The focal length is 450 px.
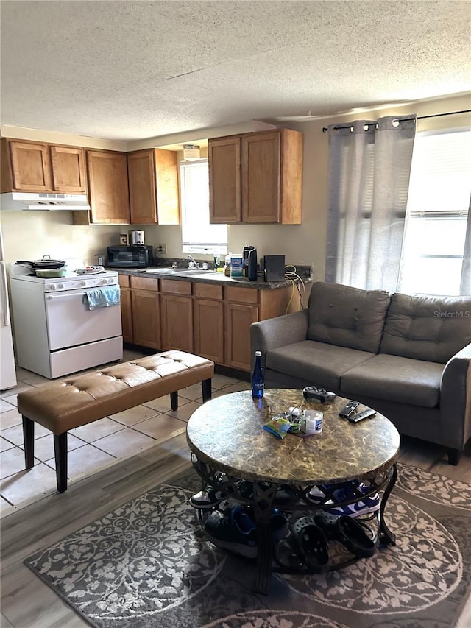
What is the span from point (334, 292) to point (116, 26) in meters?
2.45

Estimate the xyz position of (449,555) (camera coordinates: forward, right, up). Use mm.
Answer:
(1980, 935, -1056)

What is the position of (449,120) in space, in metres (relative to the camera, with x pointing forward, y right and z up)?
(3.33, 1.57, 1.42)

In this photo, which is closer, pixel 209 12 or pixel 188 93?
pixel 209 12

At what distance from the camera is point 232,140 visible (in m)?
4.19

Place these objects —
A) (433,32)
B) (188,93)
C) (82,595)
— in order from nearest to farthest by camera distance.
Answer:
(82,595), (433,32), (188,93)

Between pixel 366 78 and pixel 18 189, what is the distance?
323cm

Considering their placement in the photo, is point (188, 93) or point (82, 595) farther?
point (188, 93)

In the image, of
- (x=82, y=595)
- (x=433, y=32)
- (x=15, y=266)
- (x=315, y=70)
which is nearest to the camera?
(x=82, y=595)

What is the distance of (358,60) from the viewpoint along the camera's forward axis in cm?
252

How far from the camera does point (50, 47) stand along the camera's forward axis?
230 centimetres

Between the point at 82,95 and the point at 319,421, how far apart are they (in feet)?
9.10

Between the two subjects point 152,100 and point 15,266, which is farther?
point 15,266

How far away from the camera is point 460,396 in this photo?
2.57 metres

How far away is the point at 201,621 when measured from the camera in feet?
5.44

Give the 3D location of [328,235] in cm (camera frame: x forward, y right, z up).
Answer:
(397, 82, 69)

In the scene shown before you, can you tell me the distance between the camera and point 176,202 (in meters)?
5.27

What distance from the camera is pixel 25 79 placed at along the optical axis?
9.31 ft

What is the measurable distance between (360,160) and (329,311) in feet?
4.14

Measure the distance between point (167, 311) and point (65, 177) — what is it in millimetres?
1737

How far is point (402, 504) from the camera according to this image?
7.64 feet

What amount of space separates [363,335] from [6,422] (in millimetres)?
2768

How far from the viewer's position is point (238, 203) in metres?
4.26
